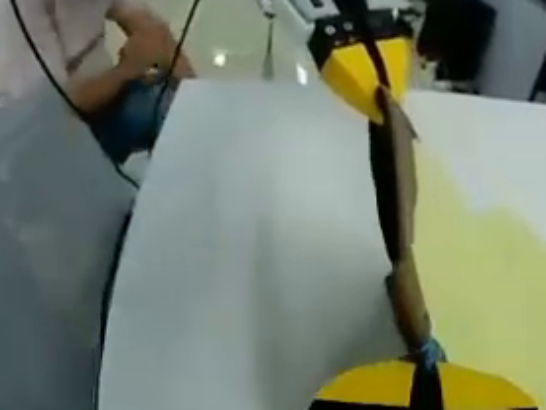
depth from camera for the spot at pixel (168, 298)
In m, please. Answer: 0.369 metres
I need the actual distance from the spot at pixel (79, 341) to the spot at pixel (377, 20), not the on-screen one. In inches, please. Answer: 13.4 inches
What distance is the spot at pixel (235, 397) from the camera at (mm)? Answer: 303 millimetres
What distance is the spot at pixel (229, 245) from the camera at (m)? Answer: 0.417 metres
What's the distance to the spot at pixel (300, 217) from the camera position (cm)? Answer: 44.6 centimetres
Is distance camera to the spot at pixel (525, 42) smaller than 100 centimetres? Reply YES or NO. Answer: NO
